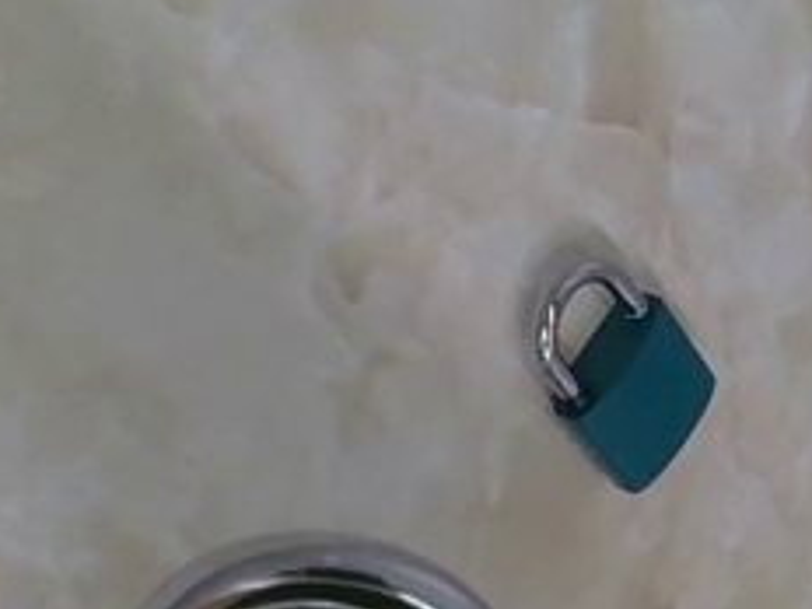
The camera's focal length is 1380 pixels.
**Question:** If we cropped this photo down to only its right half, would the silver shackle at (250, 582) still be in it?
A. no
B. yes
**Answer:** A

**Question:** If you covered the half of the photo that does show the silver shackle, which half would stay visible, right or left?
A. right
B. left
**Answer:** A

